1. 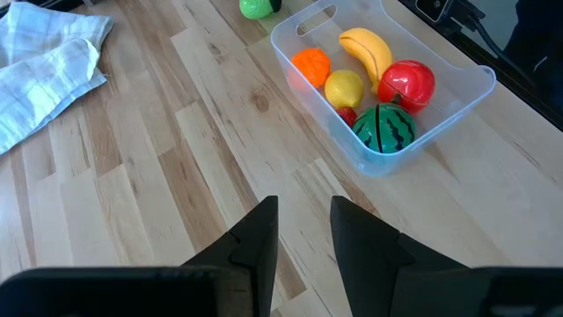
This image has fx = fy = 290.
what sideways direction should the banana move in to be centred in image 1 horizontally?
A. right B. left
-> B. left
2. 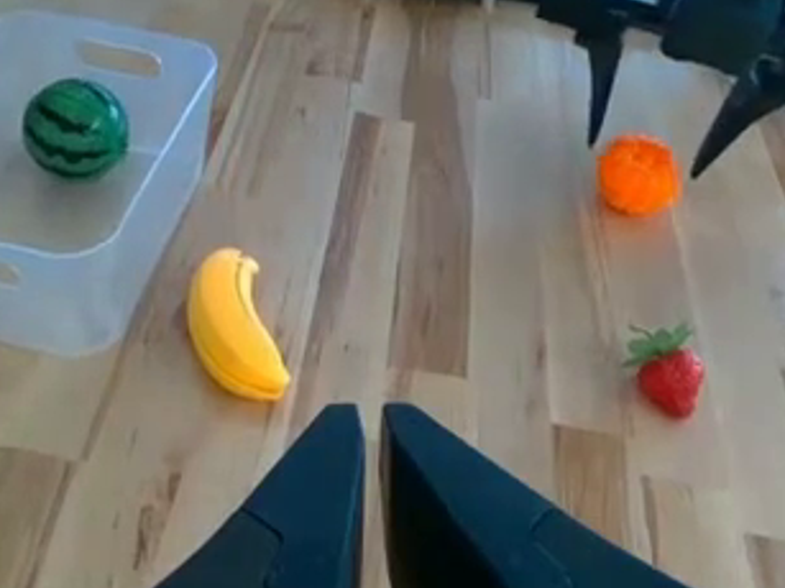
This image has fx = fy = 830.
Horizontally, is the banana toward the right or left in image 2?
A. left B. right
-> A. left
